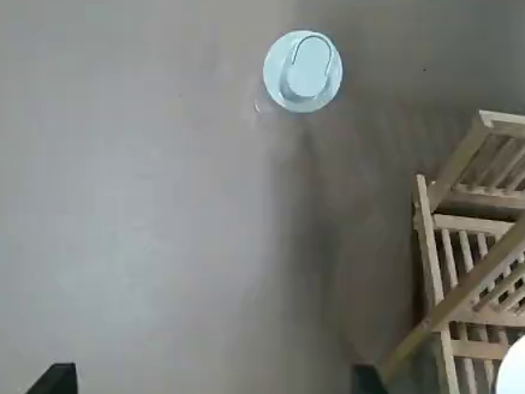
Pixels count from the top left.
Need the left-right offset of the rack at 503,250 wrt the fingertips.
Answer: 21.9 cm right
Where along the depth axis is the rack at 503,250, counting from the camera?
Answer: 37.8 cm
